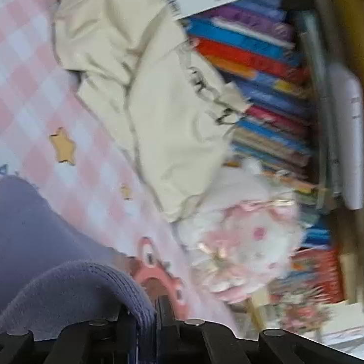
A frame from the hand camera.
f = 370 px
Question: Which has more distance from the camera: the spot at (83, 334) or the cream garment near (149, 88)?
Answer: the cream garment near (149, 88)

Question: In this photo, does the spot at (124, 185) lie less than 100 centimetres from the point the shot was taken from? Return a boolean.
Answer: true

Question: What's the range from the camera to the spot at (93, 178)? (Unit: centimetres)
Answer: 34.1 centimetres

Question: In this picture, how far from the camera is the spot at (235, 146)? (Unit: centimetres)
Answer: 56.0 centimetres

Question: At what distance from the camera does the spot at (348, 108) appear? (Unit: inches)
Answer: 17.5 inches

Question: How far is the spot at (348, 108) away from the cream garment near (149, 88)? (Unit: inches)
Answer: 10.2 inches

